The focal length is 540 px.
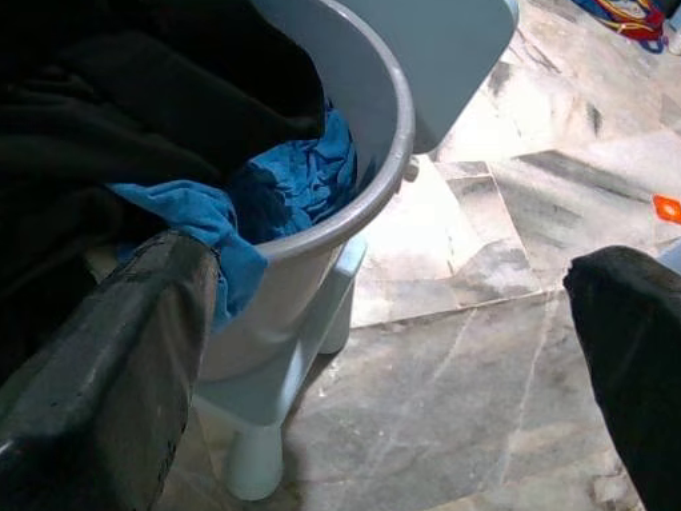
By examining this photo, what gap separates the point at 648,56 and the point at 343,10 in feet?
4.547

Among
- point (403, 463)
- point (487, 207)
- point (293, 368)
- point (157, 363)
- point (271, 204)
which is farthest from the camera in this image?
point (487, 207)

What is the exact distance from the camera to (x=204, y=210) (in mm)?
293

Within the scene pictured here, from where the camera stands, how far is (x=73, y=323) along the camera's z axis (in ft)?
0.223

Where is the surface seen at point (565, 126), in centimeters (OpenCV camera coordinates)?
(54.4, -31.2, 127.6)

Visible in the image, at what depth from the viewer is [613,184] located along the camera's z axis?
120.3 centimetres

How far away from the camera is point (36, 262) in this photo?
10.21 inches

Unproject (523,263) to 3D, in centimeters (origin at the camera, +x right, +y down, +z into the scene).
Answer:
(36.2, 1.6, 105.8)

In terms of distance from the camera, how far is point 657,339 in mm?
74

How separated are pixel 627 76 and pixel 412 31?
120.3 centimetres

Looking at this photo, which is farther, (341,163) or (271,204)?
(341,163)

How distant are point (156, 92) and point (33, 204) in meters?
0.088

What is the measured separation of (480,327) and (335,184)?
1.882 feet

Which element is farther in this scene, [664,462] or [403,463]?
[403,463]

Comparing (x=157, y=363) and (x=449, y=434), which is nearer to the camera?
(x=157, y=363)

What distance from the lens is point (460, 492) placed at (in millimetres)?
823

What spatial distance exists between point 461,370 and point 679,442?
88.8 cm

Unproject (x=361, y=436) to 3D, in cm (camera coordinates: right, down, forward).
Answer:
(3.4, 28.3, 84.2)

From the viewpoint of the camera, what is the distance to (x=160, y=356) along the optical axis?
7.3 cm

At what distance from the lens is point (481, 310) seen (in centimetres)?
99.1

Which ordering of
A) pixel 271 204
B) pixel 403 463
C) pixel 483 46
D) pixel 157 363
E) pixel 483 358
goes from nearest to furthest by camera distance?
1. pixel 157 363
2. pixel 271 204
3. pixel 483 46
4. pixel 403 463
5. pixel 483 358

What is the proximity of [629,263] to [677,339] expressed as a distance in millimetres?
19

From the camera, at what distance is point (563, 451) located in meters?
0.881
